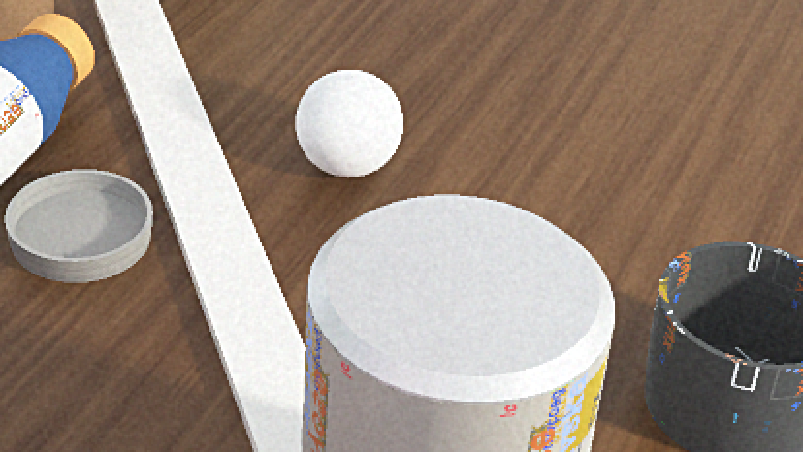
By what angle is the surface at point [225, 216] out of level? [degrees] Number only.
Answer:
0
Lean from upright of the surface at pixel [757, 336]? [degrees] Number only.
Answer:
5
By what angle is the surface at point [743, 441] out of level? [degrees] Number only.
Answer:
86
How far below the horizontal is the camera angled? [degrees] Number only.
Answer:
39
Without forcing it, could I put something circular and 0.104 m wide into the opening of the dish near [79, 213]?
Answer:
no
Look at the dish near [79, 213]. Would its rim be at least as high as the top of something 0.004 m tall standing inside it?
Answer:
yes
